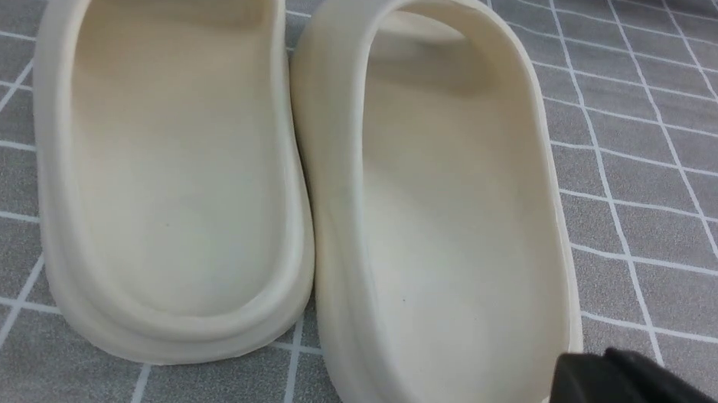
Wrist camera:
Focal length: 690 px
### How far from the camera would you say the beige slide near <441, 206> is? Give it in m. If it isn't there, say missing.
about 0.294 m

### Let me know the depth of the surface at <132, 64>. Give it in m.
about 0.312 m

